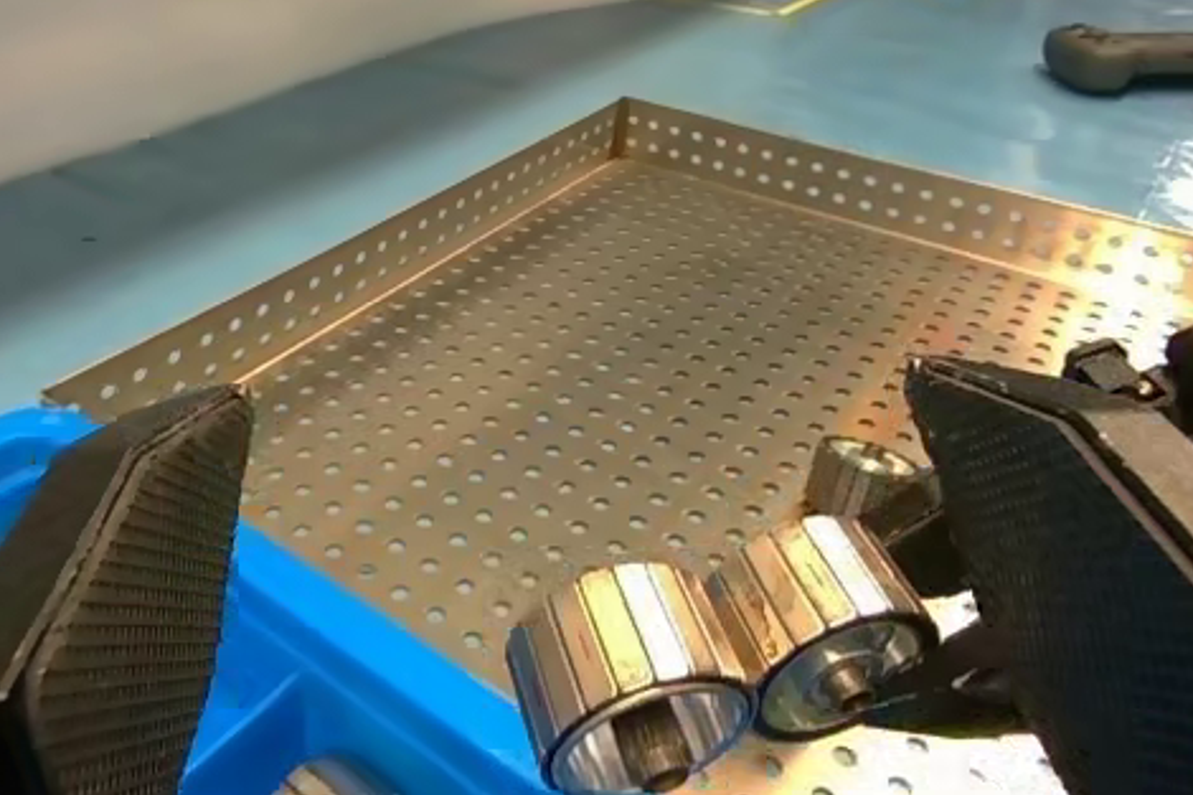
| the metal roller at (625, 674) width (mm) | 33 |
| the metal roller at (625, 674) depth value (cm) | 14.4 |
